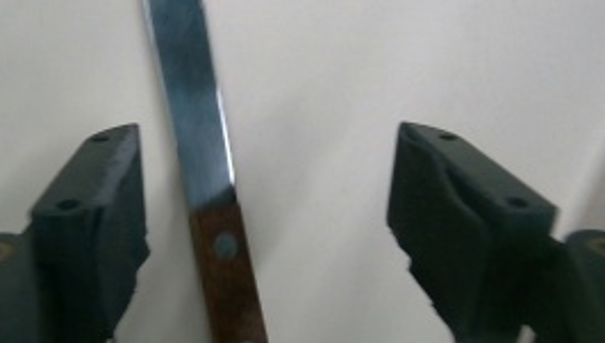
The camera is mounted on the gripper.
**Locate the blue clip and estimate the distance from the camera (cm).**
I'd need a view that shows the blue clip, and this one doesn't.

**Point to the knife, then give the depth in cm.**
<212, 189>, 12.8 centimetres

